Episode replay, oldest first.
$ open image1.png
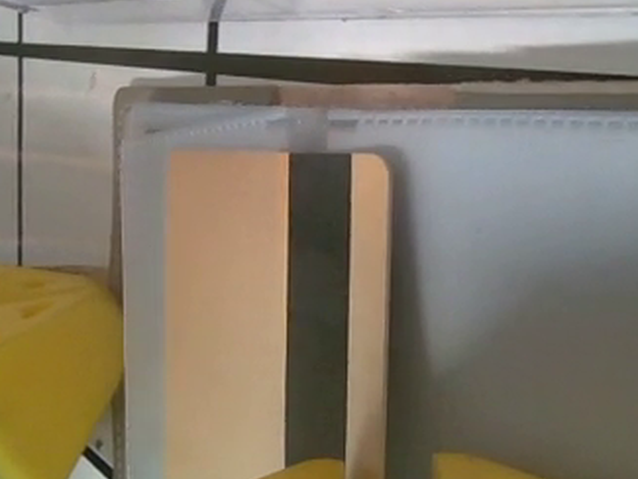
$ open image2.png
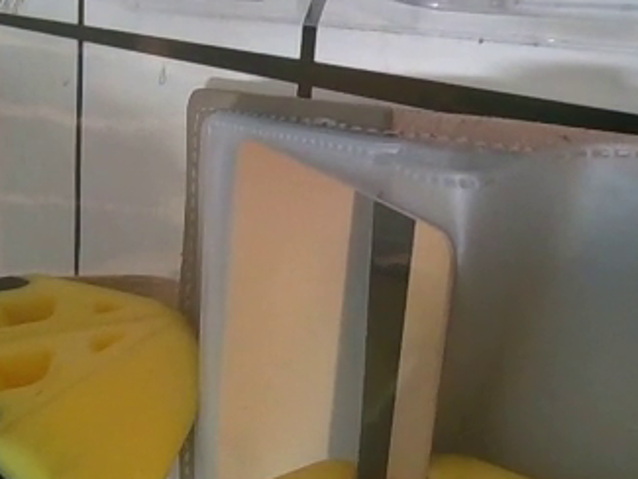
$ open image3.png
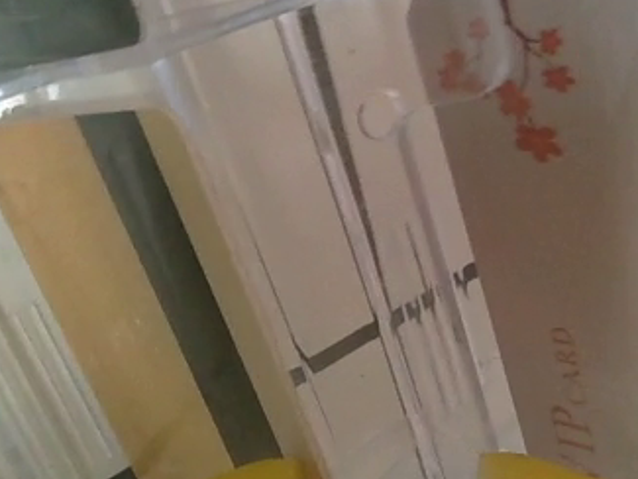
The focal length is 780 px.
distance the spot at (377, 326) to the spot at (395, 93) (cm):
4.9
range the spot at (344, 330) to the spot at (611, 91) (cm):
8.8
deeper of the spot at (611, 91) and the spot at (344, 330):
spot at (344, 330)
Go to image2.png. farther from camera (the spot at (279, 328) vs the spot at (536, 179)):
spot at (279, 328)
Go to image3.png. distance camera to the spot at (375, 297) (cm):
16.4
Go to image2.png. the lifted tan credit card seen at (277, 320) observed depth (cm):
11.3
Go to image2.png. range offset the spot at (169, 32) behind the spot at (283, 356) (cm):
4.9
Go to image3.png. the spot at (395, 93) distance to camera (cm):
15.8
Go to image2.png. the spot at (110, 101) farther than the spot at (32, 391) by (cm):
6.6
